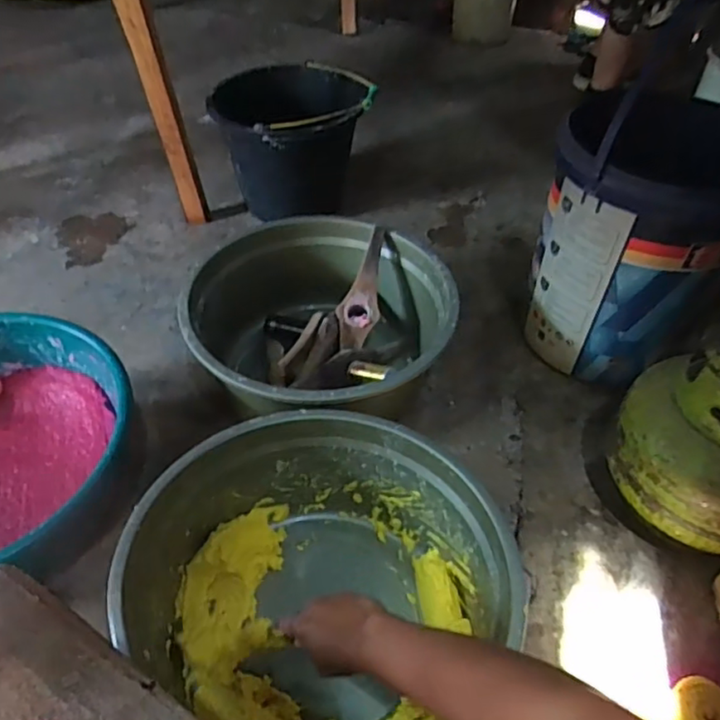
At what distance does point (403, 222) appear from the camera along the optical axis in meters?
1.338

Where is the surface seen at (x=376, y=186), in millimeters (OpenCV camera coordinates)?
(39, -423, 1537)

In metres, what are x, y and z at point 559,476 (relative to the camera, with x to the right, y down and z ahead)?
(0.290, 0.170, 0.917)

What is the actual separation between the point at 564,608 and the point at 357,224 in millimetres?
651

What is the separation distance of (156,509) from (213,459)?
9.1 cm

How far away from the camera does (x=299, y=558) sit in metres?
0.819

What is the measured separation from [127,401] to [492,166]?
3.390 ft

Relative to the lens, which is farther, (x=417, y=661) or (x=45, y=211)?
(x=45, y=211)

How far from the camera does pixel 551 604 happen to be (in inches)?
30.80

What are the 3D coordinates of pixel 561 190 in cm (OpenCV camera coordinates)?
(28.6, -24.2, 90.9)

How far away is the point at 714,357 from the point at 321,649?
0.515 meters

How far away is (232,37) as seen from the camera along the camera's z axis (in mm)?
2203

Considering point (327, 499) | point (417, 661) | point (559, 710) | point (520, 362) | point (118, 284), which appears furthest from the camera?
point (118, 284)

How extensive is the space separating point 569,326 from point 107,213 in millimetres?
1029

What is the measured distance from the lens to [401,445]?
0.770 metres

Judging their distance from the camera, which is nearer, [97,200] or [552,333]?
[552,333]

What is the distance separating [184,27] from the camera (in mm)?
2253

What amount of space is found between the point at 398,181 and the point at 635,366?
764mm

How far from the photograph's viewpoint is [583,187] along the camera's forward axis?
0.857 m

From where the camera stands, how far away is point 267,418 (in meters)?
0.774

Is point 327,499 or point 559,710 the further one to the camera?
point 327,499

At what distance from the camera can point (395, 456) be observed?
0.786 m

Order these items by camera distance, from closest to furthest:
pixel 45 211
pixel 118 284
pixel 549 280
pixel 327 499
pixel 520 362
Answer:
pixel 327 499 < pixel 549 280 < pixel 520 362 < pixel 118 284 < pixel 45 211
